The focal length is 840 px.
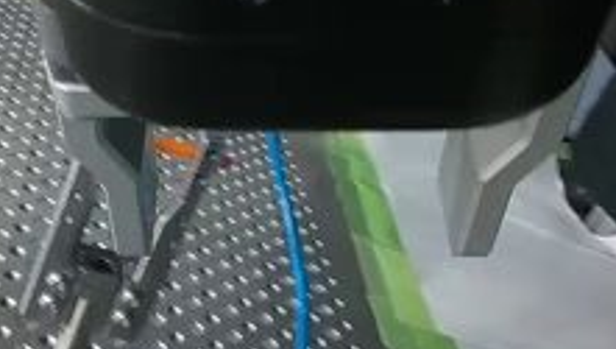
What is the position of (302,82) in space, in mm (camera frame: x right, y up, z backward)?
(-1, 10, -88)

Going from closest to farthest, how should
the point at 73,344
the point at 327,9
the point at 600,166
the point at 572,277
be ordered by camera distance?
the point at 327,9 → the point at 73,344 → the point at 572,277 → the point at 600,166

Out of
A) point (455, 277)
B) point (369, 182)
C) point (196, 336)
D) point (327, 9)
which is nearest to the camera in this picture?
point (327, 9)

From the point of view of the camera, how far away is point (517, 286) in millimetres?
617

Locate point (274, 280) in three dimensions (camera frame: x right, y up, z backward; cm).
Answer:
(-1.9, -5.9, -47.4)

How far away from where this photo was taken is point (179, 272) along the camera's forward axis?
44.3 centimetres

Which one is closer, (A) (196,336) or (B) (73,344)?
(B) (73,344)

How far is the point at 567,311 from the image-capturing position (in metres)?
0.617

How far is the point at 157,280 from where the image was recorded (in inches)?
8.32

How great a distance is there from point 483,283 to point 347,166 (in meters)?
0.138

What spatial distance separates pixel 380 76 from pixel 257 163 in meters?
0.510

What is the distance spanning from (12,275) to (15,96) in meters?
0.186

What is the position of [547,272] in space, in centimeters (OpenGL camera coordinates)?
(18.5, -7.6, -67.4)

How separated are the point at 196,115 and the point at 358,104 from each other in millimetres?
17

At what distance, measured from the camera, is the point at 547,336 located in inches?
22.23

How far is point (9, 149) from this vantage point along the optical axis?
47.9 cm

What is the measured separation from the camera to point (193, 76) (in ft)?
0.283

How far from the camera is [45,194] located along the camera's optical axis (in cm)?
45.4

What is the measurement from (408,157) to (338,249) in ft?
0.723

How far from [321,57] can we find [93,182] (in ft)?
0.367

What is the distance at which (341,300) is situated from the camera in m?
0.486

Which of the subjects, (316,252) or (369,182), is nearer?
(316,252)

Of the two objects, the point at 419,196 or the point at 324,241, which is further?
the point at 419,196
